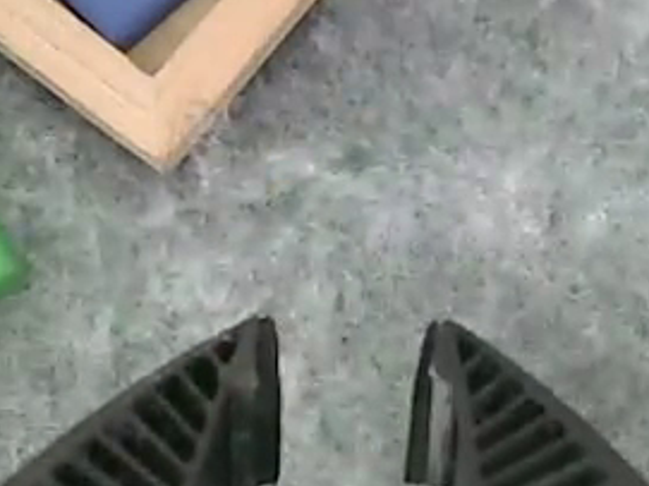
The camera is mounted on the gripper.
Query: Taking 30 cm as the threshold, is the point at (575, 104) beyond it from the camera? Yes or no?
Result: No
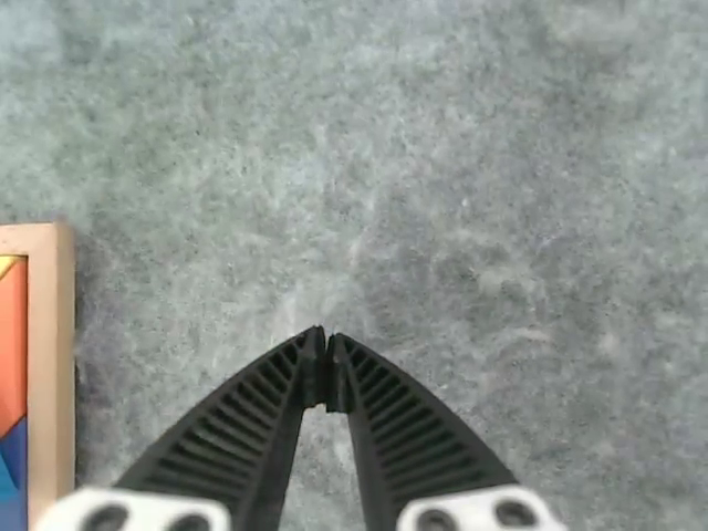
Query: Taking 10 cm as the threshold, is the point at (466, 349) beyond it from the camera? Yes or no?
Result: Yes
